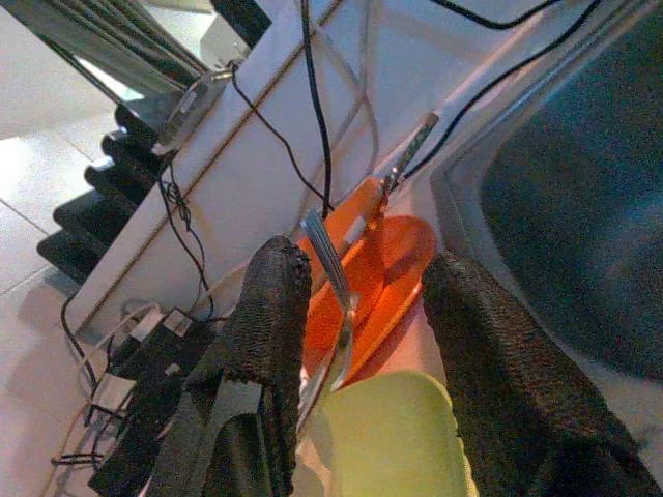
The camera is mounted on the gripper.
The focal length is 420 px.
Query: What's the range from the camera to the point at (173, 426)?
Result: roughly 6.3 centimetres
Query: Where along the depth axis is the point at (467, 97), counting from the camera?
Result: roughly 45.8 centimetres
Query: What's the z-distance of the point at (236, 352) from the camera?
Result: roughly 6.7 centimetres
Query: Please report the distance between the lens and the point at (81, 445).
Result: roughly 62.2 centimetres
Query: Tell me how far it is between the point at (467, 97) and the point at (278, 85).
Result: roughly 21.1 centimetres
